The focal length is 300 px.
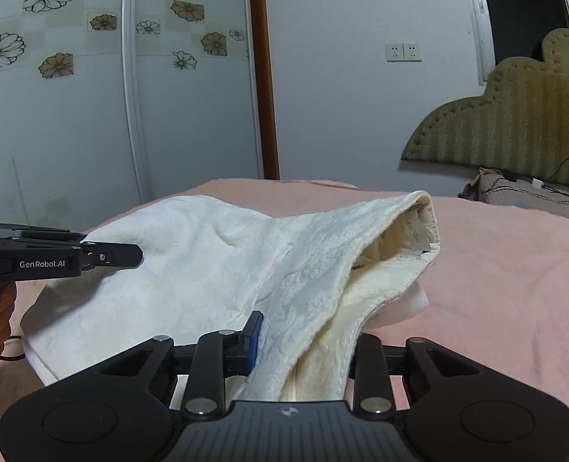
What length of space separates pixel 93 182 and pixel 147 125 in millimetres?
321

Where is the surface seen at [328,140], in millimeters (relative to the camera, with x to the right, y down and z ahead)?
(234, -496, 1555)

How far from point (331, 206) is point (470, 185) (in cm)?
85.2

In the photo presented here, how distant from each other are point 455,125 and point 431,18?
1.837 feet

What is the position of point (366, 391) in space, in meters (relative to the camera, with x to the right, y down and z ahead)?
(0.019, 0.037, 0.060)

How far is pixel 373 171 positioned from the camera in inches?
58.29

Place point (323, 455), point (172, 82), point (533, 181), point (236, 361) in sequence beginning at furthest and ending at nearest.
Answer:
point (172, 82) > point (533, 181) > point (236, 361) > point (323, 455)

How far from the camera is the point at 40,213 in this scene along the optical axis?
74.3cm

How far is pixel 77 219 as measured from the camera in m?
0.869

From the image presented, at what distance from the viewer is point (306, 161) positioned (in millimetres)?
1670

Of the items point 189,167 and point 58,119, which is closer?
point 58,119

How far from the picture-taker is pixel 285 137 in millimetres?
1687

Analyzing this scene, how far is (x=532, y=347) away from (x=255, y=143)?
5.400ft

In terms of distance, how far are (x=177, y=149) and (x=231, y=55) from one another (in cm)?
62.5

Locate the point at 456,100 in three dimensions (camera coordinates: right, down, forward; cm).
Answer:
(77.8, -61.5, 110.5)

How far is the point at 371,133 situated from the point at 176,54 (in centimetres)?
101.5

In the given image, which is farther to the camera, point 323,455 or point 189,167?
point 189,167

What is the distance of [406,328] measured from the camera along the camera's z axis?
25.4 cm

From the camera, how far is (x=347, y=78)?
1.370 metres

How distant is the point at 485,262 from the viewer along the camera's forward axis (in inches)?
13.45

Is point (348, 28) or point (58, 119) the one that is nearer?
point (58, 119)

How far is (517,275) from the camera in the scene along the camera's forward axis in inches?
11.78

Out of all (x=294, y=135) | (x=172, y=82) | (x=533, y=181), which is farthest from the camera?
(x=294, y=135)
